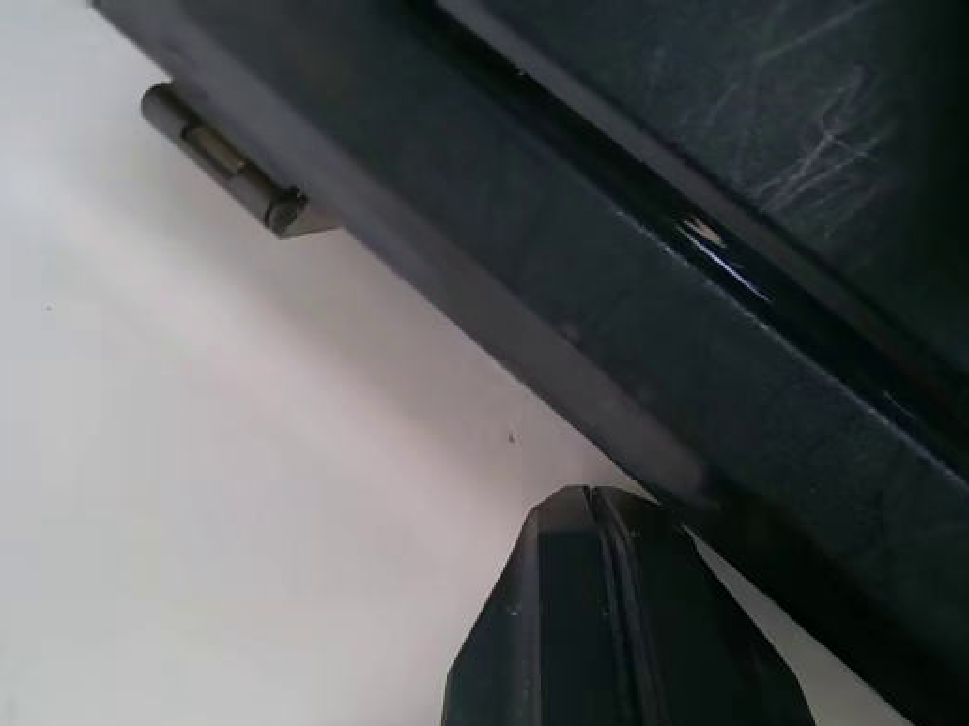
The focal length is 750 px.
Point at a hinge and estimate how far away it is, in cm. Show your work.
Position in the image: (231, 166)
Endpoints: (144, 93), (313, 234)
Size in the image = sqrt((313 - 144)**2 + (234 - 93)**2) = 220 px
Physical size ~ 2.7 cm
Depth = focal length * physical size / size in the image = 750 * 2.7 / 220 = 9.2 cm
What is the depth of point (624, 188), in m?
0.064
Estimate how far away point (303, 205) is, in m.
0.091
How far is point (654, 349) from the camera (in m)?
0.065
